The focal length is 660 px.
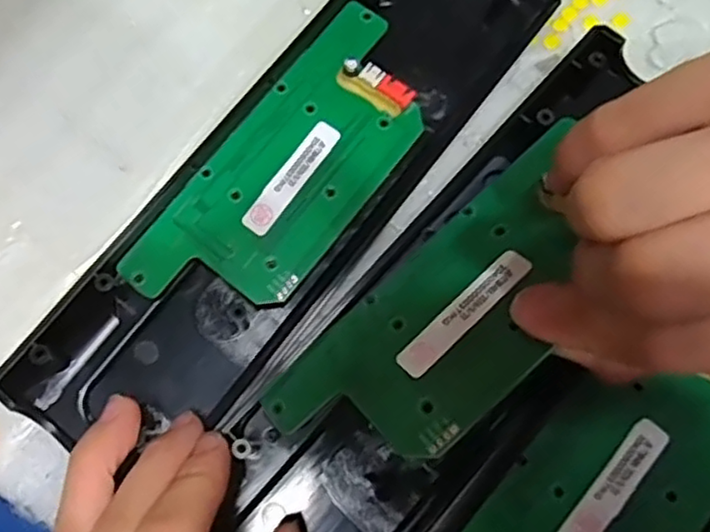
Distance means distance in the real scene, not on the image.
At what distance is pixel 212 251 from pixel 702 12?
0.22 meters

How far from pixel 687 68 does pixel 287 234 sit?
128 mm

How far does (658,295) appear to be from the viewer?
0.14m

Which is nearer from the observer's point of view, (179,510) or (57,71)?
(179,510)

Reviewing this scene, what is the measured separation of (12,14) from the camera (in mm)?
258

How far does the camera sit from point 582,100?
0.26m

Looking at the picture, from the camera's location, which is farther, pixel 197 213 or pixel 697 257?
pixel 197 213

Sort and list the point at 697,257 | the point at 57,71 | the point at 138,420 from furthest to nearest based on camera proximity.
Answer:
the point at 57,71 → the point at 138,420 → the point at 697,257

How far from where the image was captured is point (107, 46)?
0.843 feet

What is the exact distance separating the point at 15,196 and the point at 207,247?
81 millimetres

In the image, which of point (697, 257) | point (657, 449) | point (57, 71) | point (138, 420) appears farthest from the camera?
point (57, 71)

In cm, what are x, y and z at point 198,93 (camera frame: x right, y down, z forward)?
(-6.2, -6.9, 25.6)

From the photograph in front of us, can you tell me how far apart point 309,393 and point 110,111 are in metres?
0.14

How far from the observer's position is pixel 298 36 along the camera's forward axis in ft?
0.83

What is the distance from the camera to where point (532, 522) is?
220 millimetres

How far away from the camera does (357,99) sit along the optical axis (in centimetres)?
24.8

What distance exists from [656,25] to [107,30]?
0.724ft

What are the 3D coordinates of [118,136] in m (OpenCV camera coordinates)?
(-0.093, -0.051, 0.249)

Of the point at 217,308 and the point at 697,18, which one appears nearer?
the point at 217,308

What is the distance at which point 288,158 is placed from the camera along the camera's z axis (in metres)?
0.24

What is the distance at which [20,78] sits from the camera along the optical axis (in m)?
0.25

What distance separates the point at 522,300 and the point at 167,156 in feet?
0.46

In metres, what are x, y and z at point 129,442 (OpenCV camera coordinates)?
(-0.069, 0.054, 0.198)
